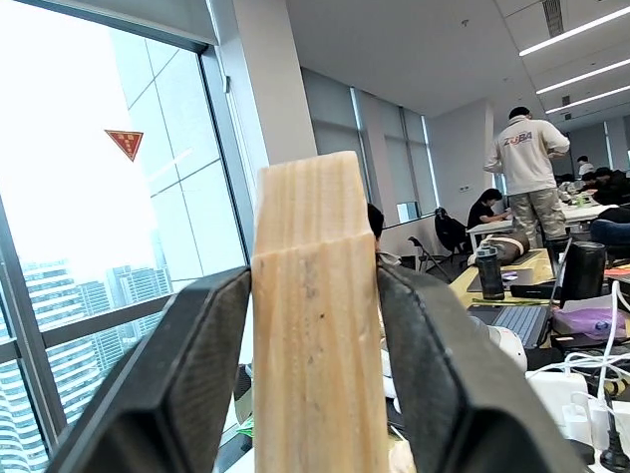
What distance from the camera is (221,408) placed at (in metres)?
0.072

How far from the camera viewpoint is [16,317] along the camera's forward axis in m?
1.037

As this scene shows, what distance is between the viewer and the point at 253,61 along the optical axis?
1694mm

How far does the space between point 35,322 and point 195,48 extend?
1.594 meters

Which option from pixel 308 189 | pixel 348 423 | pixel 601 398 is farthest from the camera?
pixel 601 398

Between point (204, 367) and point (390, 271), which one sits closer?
point (204, 367)

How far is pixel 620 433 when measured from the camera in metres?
0.373

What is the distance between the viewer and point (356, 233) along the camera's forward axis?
99mm

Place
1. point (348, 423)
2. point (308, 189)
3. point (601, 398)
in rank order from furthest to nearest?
1. point (601, 398)
2. point (308, 189)
3. point (348, 423)

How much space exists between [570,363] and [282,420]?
56.0 cm

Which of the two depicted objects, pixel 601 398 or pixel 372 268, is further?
pixel 601 398

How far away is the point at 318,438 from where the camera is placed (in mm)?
84

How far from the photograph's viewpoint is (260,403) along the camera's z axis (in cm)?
8.9

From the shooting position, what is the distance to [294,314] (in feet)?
0.303

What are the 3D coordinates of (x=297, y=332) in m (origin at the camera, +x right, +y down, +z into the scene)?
(-0.005, 0.029, 0.091)

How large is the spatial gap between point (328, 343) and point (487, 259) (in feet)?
4.139

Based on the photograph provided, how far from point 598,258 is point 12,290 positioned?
1827 millimetres

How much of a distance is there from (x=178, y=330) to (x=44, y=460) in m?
1.616

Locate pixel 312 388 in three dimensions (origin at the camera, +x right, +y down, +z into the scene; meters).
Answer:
(-0.001, 0.045, 0.087)

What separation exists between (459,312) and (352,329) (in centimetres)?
3.5

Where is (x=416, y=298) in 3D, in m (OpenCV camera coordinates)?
(0.023, 0.014, 0.069)

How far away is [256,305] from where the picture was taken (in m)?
0.096
